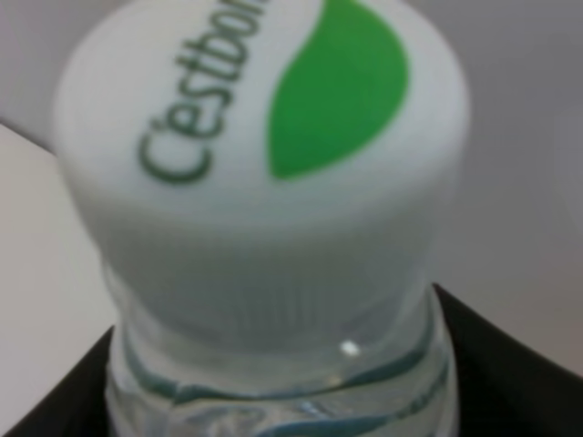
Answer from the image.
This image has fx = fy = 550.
Operator: What's the z-distance of the spot at pixel (23, 370) from the camera in centimetres? No need to be exact. Answer in JSON.
Robot: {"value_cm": 26}
Operator: Report the depth value at the spot at pixel (93, 304). I need it in centimetres. No need to be exact. Answer in JSON.
Robot: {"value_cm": 30}
Operator: What's the range from the camera to the spot at pixel (76, 269) in centimetres? No need to be exact. Answer in JSON.
Robot: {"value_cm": 32}
